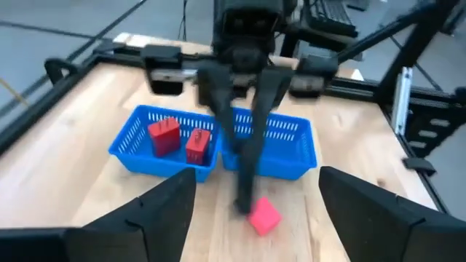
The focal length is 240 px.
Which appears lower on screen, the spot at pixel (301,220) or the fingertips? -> The spot at pixel (301,220).
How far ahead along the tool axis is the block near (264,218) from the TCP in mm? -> 162 mm.
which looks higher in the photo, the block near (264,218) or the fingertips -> The fingertips.
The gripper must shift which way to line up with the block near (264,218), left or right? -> Right.
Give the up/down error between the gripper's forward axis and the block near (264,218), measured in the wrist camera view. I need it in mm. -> 160 mm down.
